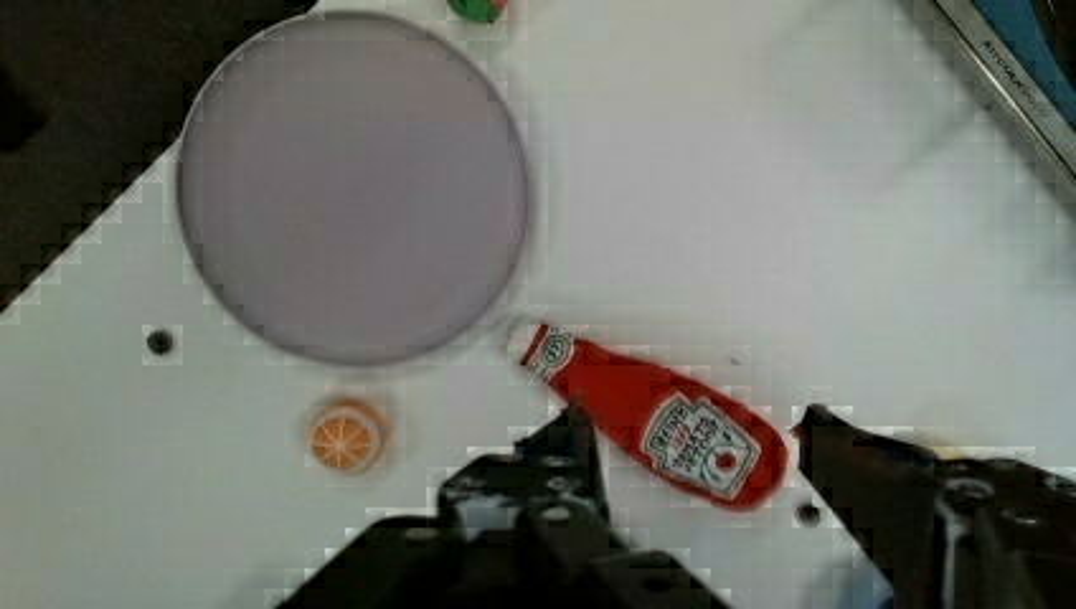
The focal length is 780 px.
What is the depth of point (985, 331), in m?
0.576
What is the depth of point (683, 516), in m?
0.566
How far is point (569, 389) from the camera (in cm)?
53.6
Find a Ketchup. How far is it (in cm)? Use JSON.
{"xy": [648, 412], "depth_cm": 51.9}
